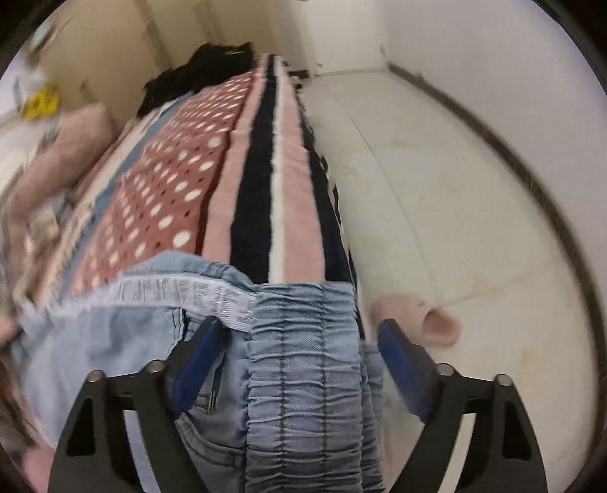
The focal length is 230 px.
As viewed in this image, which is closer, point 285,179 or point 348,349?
point 348,349

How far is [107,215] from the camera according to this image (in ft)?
0.993

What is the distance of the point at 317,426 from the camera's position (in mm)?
80

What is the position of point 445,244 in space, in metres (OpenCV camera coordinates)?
(0.525, -0.051, 0.719)

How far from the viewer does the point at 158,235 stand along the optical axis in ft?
0.698

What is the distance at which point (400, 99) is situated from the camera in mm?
1316

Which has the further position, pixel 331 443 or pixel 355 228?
pixel 355 228

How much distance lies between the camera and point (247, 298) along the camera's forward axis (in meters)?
0.117

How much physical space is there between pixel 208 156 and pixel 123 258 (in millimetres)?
170

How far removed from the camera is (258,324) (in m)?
0.108

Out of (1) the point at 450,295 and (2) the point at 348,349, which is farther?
(1) the point at 450,295

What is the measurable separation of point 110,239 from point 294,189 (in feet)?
0.878

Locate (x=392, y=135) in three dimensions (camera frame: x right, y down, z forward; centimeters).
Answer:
(52.2, -67.9, 109.3)

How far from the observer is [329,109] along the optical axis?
1.395 m

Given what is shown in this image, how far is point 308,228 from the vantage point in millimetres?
202

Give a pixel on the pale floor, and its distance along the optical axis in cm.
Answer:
(455, 190), 81.9 cm

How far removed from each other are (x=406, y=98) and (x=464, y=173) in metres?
0.938

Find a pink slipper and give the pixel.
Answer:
[421,319]

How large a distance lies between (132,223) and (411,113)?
5.280 feet
